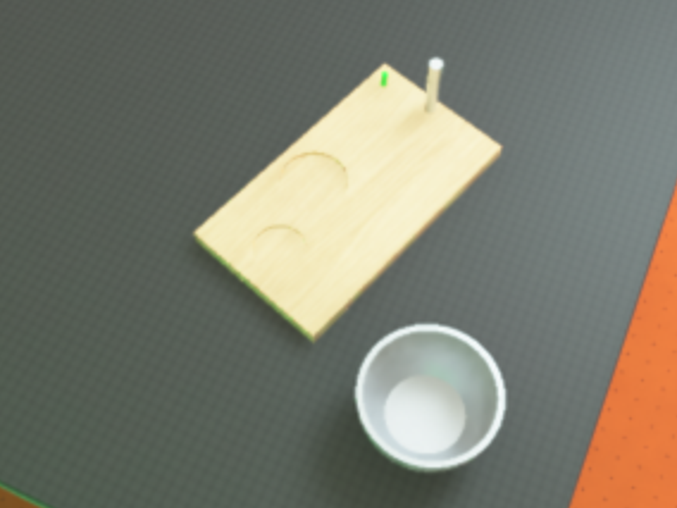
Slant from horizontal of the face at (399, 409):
1°
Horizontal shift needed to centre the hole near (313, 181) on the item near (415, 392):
7.9 inches
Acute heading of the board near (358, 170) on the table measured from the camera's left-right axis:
47°
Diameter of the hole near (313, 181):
2.1 inches
